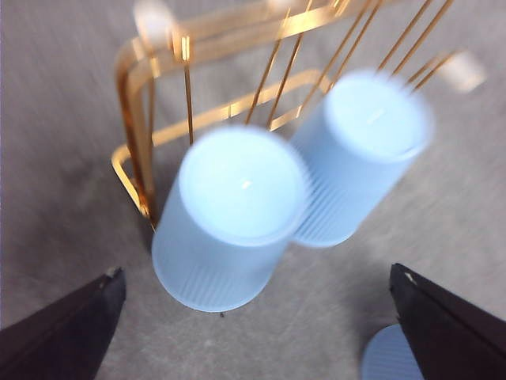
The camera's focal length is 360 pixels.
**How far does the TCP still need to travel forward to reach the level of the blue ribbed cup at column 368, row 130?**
The approach depth from the fingertips to the blue ribbed cup at column 368, row 130 is about 8.1 cm.

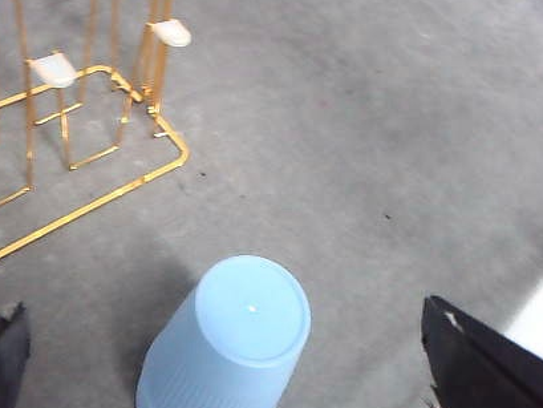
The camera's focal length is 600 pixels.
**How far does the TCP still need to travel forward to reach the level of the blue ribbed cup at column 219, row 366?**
The approach depth from the fingertips to the blue ribbed cup at column 219, row 366 is about 13.4 cm.

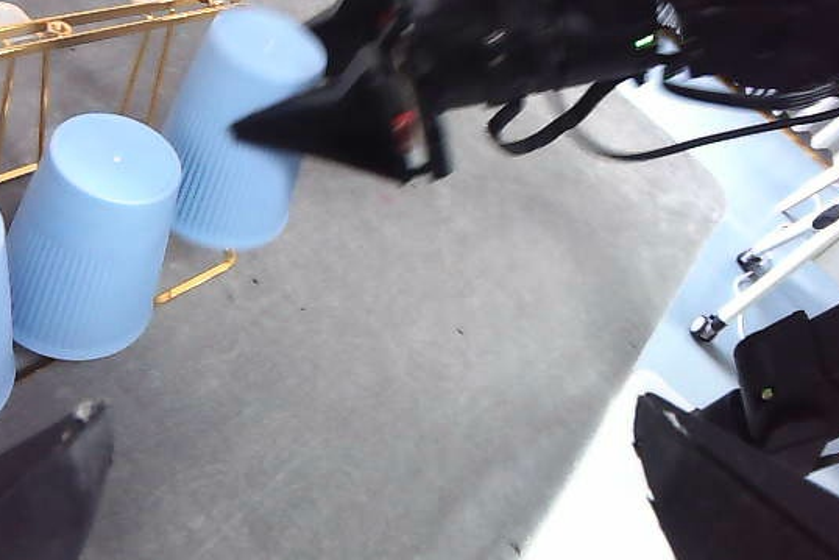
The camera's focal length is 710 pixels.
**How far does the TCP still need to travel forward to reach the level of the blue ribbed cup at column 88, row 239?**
The approach depth from the fingertips to the blue ribbed cup at column 88, row 239 is about 18.9 cm.

